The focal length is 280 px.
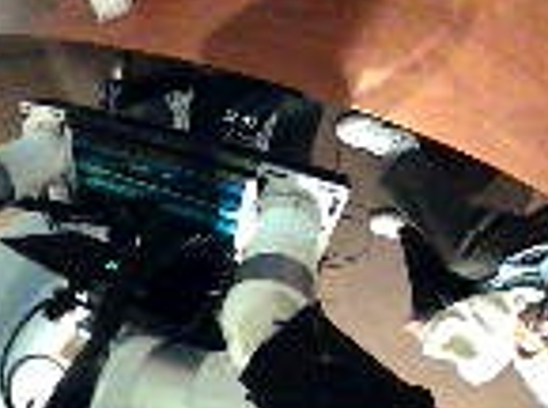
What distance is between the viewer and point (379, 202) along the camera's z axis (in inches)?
44.92

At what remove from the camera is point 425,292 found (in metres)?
0.70

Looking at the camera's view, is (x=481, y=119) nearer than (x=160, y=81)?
Yes

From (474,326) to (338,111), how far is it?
783mm

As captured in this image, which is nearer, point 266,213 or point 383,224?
point 266,213

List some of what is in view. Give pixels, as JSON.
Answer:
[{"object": "wooden table", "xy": [519, 13]}]

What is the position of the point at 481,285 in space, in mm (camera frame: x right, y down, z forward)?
(488, 193, 571)

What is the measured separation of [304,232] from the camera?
359mm

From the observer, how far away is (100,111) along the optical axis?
421mm

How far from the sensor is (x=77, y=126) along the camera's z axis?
41.2 centimetres

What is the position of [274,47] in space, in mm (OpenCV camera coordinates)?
(1, -161, 269)

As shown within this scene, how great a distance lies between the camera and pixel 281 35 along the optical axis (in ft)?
0.86

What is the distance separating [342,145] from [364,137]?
150 mm

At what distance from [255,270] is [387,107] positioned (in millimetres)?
219

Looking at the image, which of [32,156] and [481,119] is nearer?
[481,119]

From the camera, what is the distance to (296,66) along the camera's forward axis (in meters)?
0.28

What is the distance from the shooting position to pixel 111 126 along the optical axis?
40.1cm

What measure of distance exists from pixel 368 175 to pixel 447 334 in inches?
25.90
